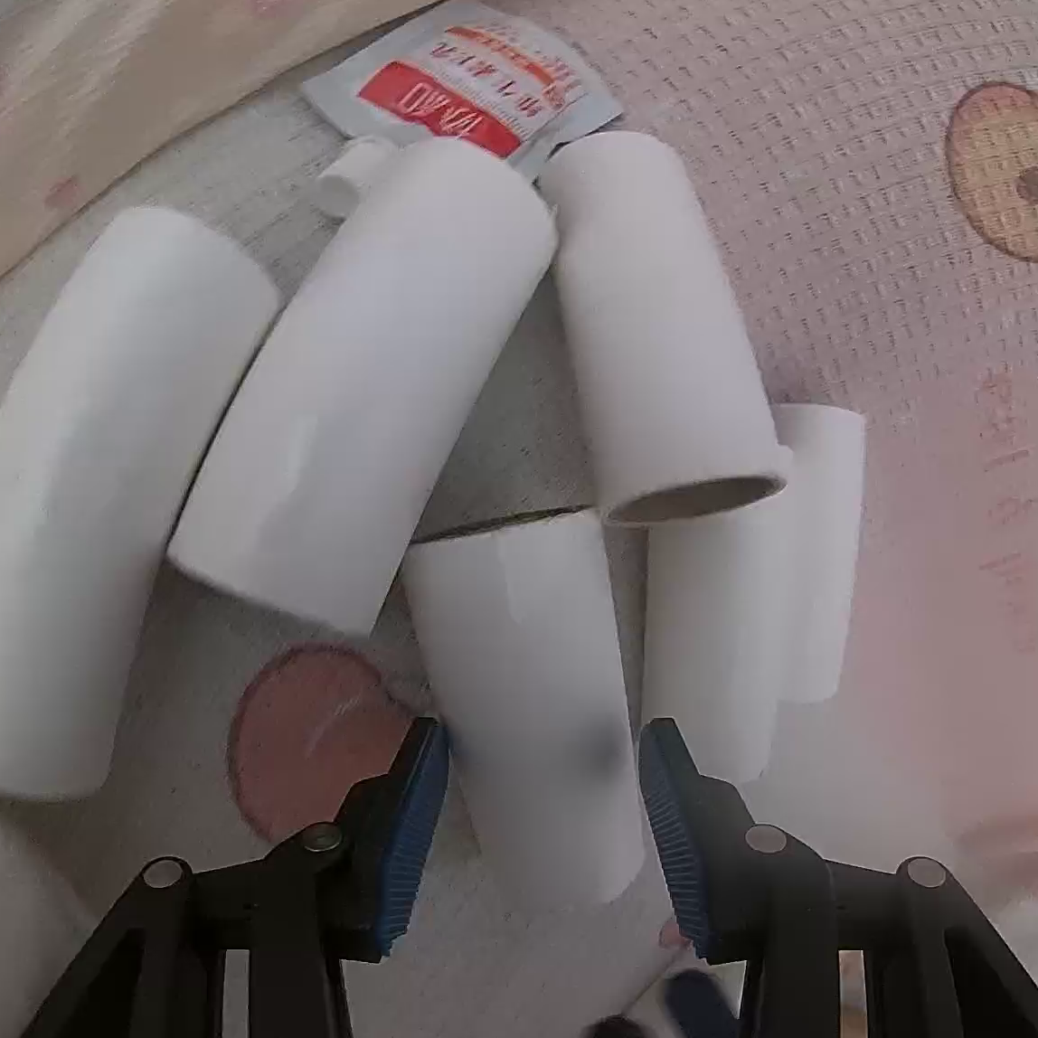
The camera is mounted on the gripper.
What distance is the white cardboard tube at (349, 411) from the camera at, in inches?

about 3.2 inches

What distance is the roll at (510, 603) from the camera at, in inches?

about 4.1 inches

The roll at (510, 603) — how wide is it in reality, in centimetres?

about 3.9 centimetres

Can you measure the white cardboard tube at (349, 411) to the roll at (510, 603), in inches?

about 1.8 inches

